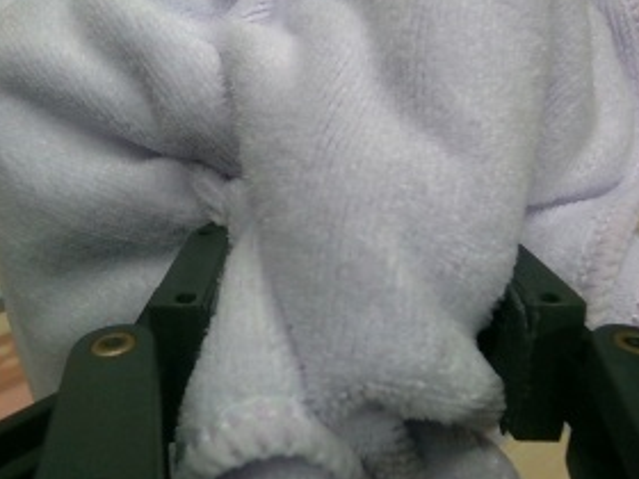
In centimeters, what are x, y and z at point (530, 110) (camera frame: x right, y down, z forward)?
(3.3, -2.0, 7.8)

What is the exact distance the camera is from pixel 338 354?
0.071 metres

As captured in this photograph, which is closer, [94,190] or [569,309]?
[569,309]

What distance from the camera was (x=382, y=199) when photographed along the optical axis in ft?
0.239

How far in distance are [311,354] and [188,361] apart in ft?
0.064

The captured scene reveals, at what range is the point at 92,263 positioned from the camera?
0.103m

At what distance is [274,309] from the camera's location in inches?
2.98

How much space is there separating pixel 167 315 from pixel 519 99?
6.4 cm

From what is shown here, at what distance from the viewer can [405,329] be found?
0.070 meters

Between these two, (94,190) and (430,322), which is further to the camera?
(94,190)

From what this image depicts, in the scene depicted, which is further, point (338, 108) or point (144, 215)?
point (144, 215)

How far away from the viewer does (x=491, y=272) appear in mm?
76

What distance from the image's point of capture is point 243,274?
8.0cm

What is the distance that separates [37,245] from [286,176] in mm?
57

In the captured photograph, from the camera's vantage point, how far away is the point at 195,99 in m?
0.088

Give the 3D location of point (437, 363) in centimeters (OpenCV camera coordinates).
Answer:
(1.6, 1.7, 7.1)

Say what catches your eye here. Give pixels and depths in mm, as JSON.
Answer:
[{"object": "thick cloth", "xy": [364, 181], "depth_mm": 73}]

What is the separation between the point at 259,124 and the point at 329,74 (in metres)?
0.014
